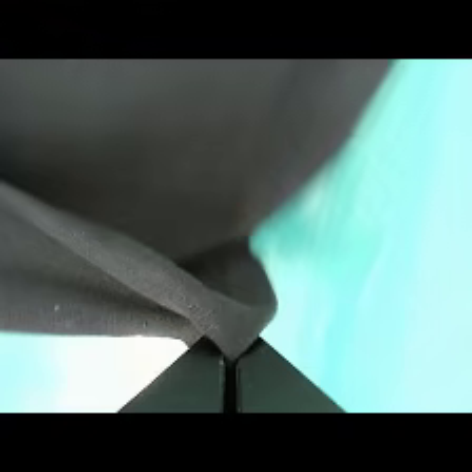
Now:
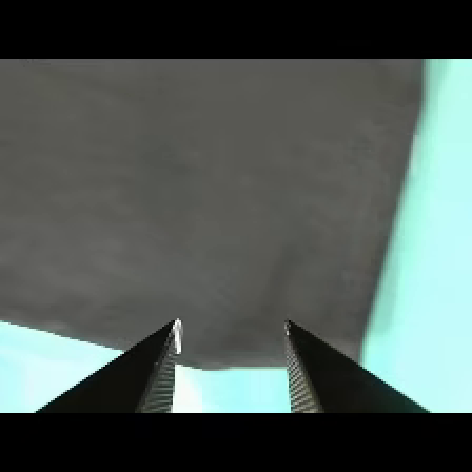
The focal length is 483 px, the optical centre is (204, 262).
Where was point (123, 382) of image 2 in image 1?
on the gripper
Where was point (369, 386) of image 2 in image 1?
on the gripper
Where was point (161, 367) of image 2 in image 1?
on the gripper
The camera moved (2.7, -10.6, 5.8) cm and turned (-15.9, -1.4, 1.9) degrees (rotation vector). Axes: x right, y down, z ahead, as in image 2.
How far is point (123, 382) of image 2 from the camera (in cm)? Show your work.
In image 1: it moves with the camera, so can't triangulate
Depth by eye ≈ 11.7 cm
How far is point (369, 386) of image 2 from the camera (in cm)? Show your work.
In image 1: it moves with the camera, so can't triangulate
Depth by eye ≈ 11.7 cm
